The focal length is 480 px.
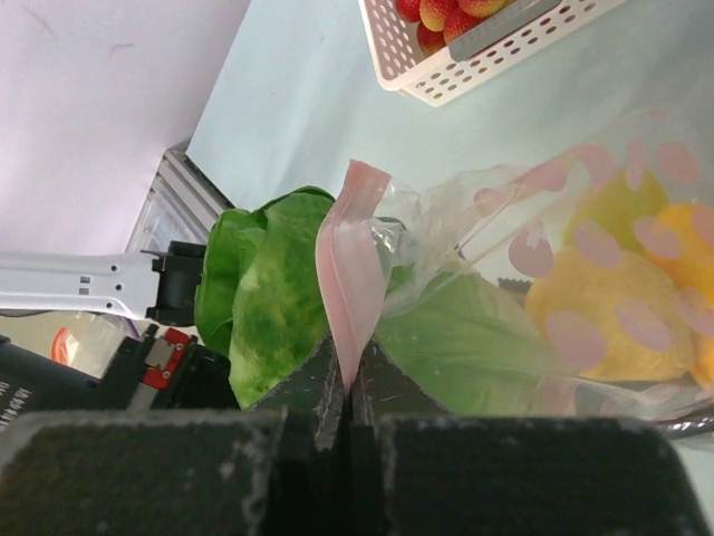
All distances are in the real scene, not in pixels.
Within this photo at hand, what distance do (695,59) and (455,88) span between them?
6.95 inches

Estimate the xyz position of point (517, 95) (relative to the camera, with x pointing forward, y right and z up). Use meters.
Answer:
(0.413, 0.137, 0.148)

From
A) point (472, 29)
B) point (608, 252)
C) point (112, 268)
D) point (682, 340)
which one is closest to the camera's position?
point (682, 340)

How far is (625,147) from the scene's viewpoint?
0.356m

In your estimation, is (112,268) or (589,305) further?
(112,268)

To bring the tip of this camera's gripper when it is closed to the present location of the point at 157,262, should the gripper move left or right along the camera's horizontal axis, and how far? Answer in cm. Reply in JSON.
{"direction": "left", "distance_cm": 19.3}

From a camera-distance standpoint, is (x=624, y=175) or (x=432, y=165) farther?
(x=432, y=165)

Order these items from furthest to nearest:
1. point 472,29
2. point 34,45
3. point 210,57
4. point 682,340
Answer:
1. point 210,57
2. point 34,45
3. point 472,29
4. point 682,340

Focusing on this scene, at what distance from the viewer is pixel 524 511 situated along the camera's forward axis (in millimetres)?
31

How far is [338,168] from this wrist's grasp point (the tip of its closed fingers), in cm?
40.7

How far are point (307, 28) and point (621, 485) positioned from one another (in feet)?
2.095

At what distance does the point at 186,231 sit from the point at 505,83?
0.494 meters

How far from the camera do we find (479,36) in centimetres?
35.0

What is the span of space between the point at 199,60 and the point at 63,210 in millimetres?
307

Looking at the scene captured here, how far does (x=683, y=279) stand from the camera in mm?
297

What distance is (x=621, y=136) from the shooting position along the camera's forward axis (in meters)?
0.359

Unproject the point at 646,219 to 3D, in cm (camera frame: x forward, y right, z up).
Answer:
(32.3, 19.5, 3.3)

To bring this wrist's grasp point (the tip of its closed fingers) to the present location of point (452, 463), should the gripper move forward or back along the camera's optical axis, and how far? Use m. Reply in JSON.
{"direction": "back", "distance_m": 0.117}

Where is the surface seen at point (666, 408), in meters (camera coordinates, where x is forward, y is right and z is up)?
(0.306, 0.198, -0.090)

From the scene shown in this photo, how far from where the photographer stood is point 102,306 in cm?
43.8

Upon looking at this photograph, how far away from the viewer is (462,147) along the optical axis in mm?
441

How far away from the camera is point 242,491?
3.1 cm

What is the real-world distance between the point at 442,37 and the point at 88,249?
0.658 meters

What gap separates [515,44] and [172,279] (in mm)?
372

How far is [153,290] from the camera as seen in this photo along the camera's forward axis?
45.9 cm

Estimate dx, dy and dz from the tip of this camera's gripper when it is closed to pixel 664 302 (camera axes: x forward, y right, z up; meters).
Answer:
(0.143, 0.190, -0.003)

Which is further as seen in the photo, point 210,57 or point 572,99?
point 210,57
